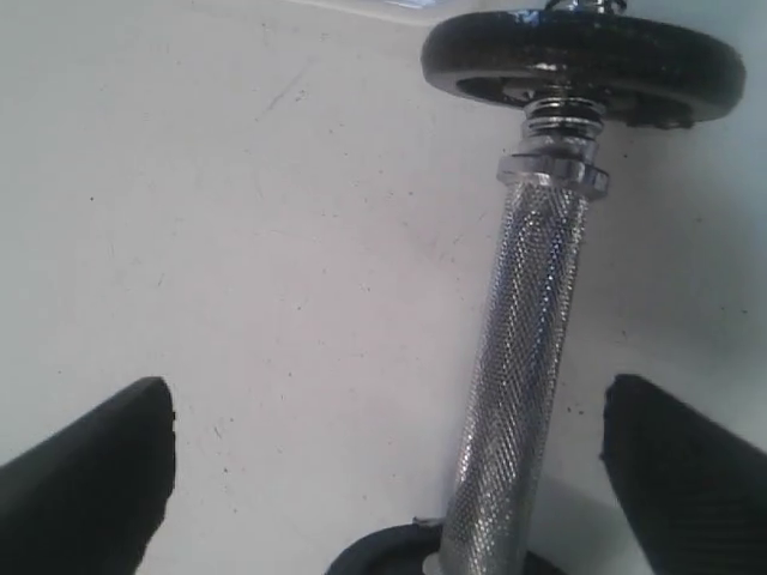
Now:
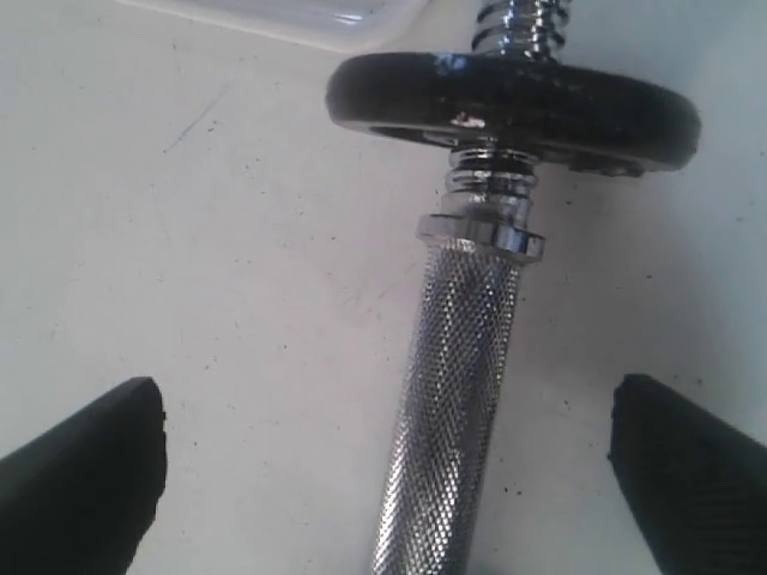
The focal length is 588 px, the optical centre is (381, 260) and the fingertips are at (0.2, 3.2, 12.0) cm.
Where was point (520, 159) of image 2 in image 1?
[588, 107]
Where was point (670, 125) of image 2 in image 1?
[721, 69]
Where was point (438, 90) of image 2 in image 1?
[528, 39]
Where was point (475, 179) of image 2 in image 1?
[549, 124]
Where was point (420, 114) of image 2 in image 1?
[512, 60]
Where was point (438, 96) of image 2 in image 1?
[529, 45]
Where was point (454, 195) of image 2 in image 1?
[531, 139]
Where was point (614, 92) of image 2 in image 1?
[674, 39]
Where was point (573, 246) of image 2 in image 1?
[630, 194]
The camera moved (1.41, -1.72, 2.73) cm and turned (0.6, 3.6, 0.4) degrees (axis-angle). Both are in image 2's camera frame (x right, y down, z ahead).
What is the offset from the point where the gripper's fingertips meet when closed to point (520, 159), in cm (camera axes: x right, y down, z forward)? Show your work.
In image 1: (588, 107)
Lens distortion: small
With the camera's turn undone = (588, 107) rotated by (-0.6, -3.6, -0.4) degrees = (546, 115)
Shift in y = 115 - 159 = -44 px
Pixels from centre = 115 - 260 = -145 px
Depth = (focal length * move down - pixels from centre * move ahead) / shift = (588 * (-1.72) - (-145) * 2.73) / (-44) = (-1011.36 - (-395.85)) / (-44) = -615.51 / (-44) = 14.0 cm
Right of the camera = (x - centre x) * depth / focal length = (520 - 381) * 14.0 / 588 = 3.3 cm
Down from the camera = (y - centre y) * depth / focal length = (159 - 260) * 14.0 / 588 = -2.4 cm
From the fingertips = (right, down, depth) - fingertips = (3.3, -2.4, 14.0) - (0.2, 3.2, 12.0) = (3.1, -5.6, 2.0) cm
Would the fingertips close on that exact spot? no
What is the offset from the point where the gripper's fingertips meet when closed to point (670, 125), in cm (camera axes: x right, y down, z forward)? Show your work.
In image 1: (721, 69)
Lens distortion: small
With the camera's turn undone = (721, 69) rotated by (-0.6, -3.6, -0.4) degrees = (671, 80)
Shift in y = 80 - 125 = -45 px
Pixels from centre = 80 - 260 = -180 px
Depth = (focal length * move down - pixels from centre * move ahead) / shift = (588 * (-1.72) - (-180) * 2.73) / (-45) = (-1011.36 - (-491.4)) / (-45) = -519.96 / (-45) = 11.6 cm
Right of the camera = (x - centre x) * depth / focal length = (670 - 381) * 11.6 / 588 = 5.7 cm
Down from the camera = (y - centre y) * depth / focal length = (125 - 260) * 11.6 / 588 = -2.7 cm
From the fingertips = (right, down, depth) - fingertips = (5.7, -2.7, 11.6) - (0.2, 3.2, 12.0) = (5.5, -5.9, -0.4) cm
Would the fingertips close on that exact spot? no
